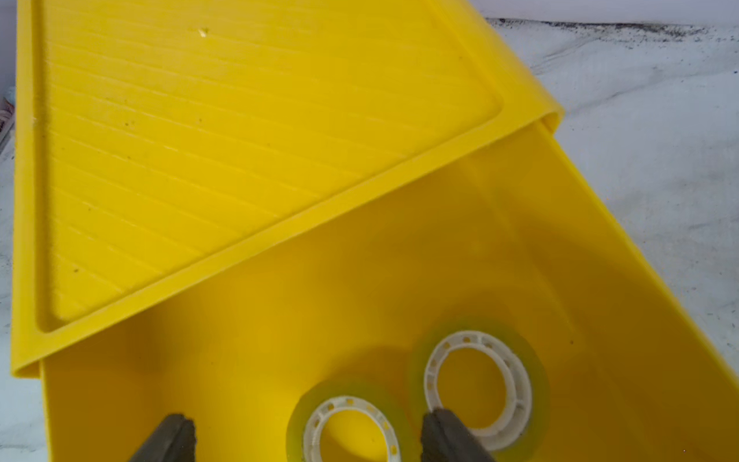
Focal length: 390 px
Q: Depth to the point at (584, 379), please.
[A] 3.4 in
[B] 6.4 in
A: B
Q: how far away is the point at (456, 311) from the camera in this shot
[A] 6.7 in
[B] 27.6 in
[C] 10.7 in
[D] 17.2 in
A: A
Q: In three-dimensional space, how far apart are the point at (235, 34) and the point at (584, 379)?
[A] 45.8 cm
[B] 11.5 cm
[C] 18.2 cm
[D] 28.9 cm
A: C
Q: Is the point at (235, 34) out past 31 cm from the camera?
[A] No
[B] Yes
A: A
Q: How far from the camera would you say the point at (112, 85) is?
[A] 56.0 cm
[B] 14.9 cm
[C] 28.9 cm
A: B
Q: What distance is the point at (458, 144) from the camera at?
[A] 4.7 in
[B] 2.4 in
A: A
